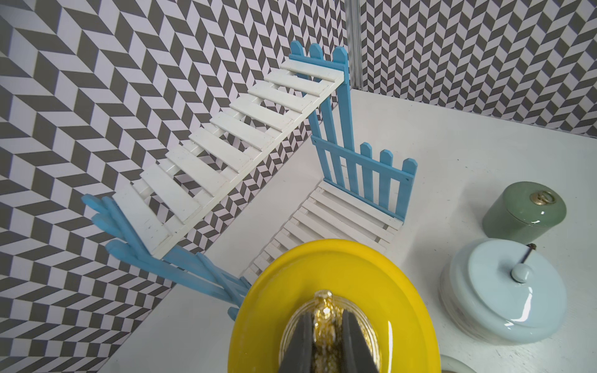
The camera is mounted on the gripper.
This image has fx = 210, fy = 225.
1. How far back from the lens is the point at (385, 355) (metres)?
It's roughly 0.110 metres from the lens.
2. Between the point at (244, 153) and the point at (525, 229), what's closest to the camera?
The point at (244, 153).
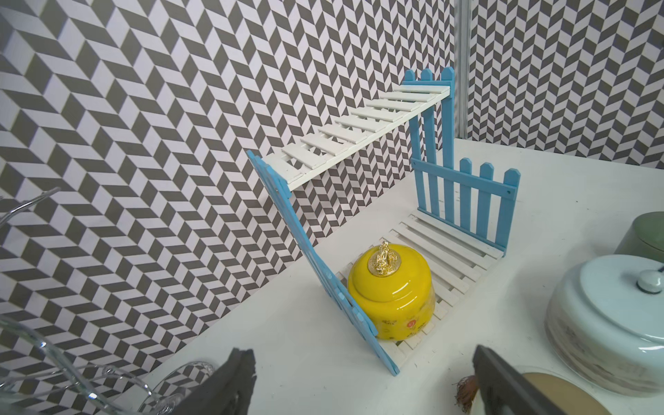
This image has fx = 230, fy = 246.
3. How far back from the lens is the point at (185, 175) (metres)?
It's roughly 0.400 metres from the lens.
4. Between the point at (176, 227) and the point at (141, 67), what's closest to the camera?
The point at (141, 67).
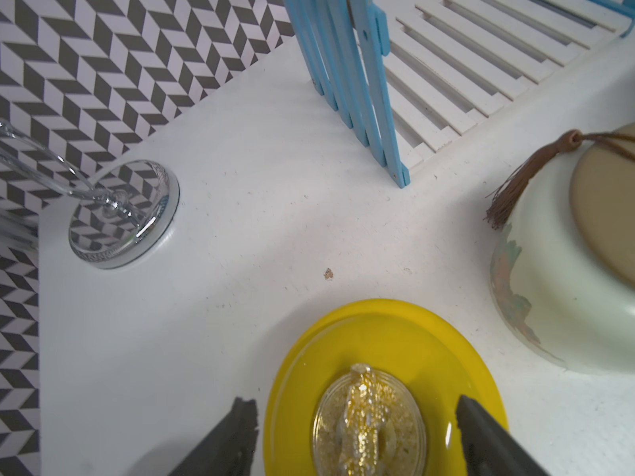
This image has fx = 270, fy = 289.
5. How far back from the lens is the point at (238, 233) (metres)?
It's roughly 0.317 metres from the lens.
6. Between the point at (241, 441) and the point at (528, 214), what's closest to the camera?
The point at (241, 441).
